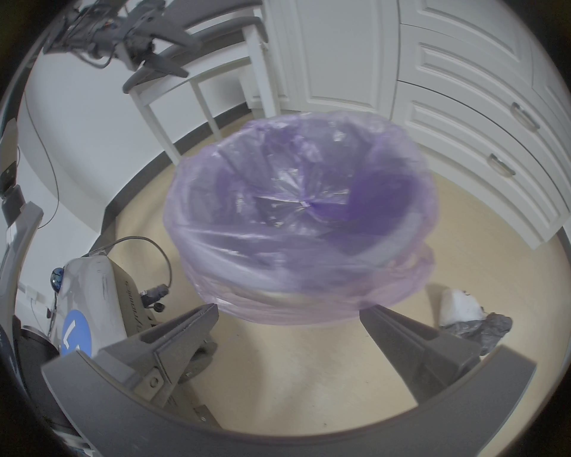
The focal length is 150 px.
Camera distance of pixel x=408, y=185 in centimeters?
about 9.8 centimetres
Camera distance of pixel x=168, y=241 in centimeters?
about 43.9 centimetres
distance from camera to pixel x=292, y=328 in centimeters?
about 26.0 centimetres
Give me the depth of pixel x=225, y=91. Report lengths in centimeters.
about 77.8 centimetres
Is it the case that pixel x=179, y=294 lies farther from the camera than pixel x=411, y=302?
yes
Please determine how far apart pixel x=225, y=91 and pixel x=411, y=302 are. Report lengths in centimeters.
about 136.3 centimetres
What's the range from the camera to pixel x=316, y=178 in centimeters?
about 21.0 centimetres
